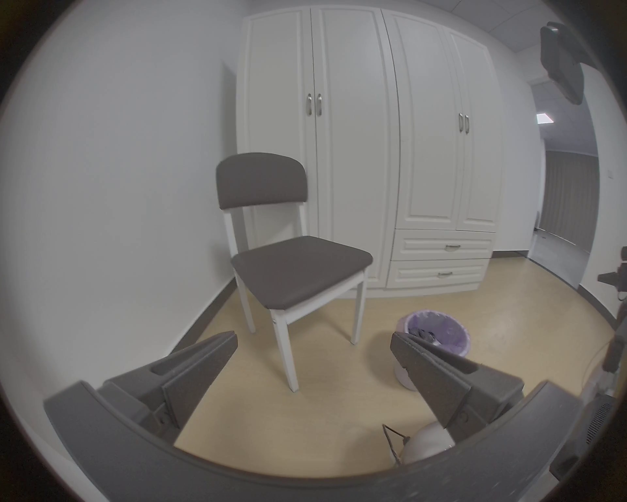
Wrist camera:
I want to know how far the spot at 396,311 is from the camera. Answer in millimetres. about 878 mm
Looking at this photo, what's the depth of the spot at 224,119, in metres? about 0.898 m
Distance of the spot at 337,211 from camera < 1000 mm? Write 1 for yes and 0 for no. 1
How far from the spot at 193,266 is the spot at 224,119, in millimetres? about 1001 mm
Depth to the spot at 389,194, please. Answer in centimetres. about 76.6 cm
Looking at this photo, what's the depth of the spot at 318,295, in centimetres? about 42.5 cm
